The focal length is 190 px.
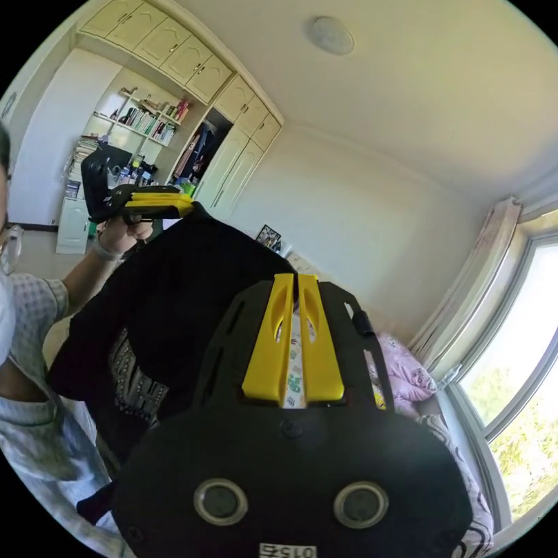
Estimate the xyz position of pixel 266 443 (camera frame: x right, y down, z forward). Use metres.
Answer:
(-0.004, 0.044, 0.041)

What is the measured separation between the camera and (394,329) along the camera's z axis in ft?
6.82

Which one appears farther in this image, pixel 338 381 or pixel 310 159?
pixel 310 159

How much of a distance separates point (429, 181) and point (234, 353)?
2.83 meters

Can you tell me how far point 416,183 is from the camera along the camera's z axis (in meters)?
1.87

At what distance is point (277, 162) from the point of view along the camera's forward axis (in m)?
2.74

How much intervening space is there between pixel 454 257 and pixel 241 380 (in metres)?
2.64

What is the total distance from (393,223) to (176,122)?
3.10 meters

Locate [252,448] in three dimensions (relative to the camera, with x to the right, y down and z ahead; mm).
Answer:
(-8, 45, 40)

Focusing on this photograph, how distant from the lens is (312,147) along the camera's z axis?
2.47m

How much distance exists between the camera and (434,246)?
5.962ft

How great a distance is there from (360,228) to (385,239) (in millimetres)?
346

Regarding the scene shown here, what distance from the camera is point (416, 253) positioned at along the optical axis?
1.93 metres

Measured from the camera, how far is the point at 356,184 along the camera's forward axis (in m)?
2.24

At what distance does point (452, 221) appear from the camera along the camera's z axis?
1677 millimetres

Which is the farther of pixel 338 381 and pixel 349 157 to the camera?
pixel 349 157

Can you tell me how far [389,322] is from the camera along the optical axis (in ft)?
6.93

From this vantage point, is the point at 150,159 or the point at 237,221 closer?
the point at 150,159

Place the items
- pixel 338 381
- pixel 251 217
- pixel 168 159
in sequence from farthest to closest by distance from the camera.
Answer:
pixel 251 217 > pixel 168 159 > pixel 338 381

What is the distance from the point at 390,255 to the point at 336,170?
135.7cm

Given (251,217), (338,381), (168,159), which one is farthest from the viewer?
(251,217)

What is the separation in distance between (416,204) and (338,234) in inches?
42.73

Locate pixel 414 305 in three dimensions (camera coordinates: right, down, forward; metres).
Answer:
(1.620, 0.321, 1.961)
